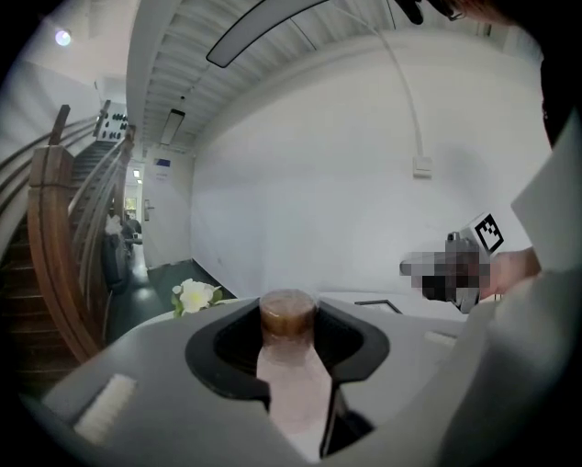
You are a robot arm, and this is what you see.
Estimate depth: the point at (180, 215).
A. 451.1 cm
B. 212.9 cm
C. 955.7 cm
B. 212.9 cm
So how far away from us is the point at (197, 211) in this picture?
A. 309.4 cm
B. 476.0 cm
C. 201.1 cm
C. 201.1 cm
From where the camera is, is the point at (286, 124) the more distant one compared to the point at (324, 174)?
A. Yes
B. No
A. Yes
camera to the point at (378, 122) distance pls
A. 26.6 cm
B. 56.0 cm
B. 56.0 cm
